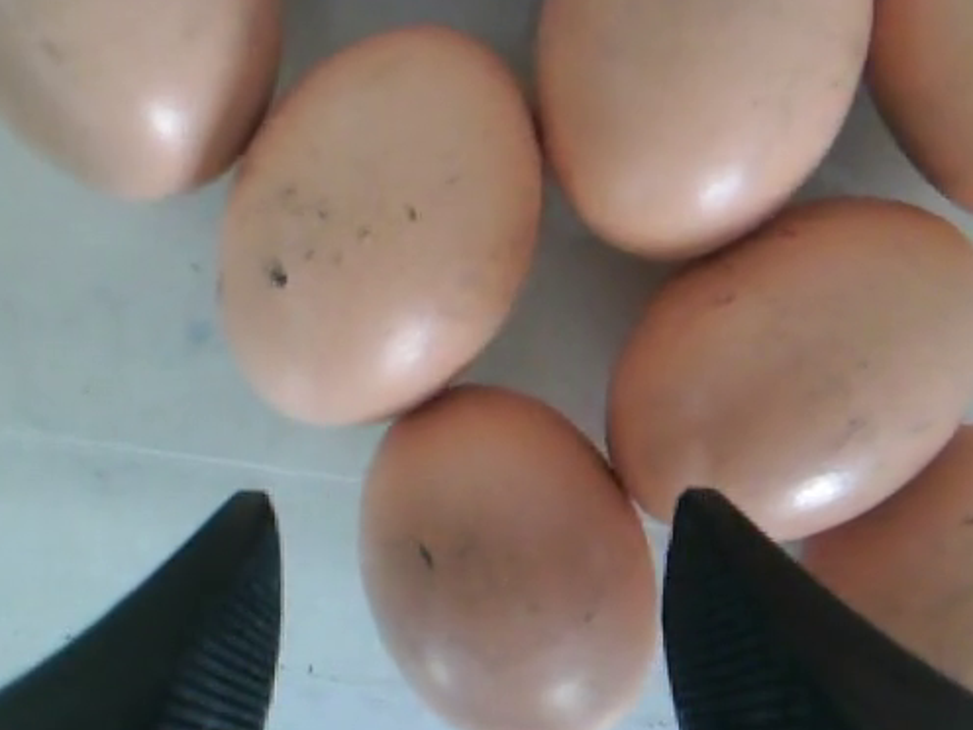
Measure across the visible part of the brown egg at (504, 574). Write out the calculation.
Physical size ≈ 3.9 cm
Edge pixels: (389, 649), (624, 498)
Size in pixels = √((624 - 389)² + (649 - 498)²) = 279 px
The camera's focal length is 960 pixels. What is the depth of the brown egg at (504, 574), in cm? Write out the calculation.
Depth = focal length × physical size / size in pixels = 960 × 3.9 / 279 = 13.4 cm
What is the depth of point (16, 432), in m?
0.177
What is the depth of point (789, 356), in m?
0.125
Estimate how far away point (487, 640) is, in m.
0.128
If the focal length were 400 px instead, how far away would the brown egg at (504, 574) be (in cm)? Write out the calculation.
Depth = focal length × physical size / size in pixels = 400 × 3.9 / 279 = 5.6 cm
